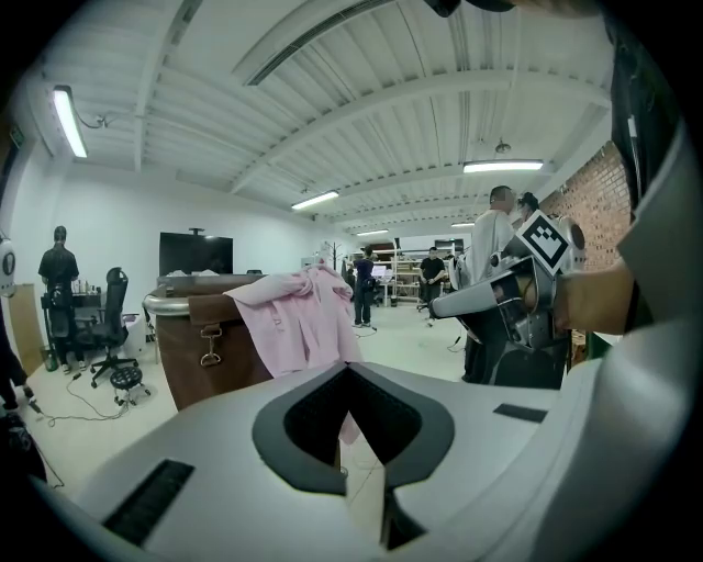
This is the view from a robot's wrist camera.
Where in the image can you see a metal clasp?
211,345
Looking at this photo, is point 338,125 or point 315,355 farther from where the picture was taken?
point 338,125
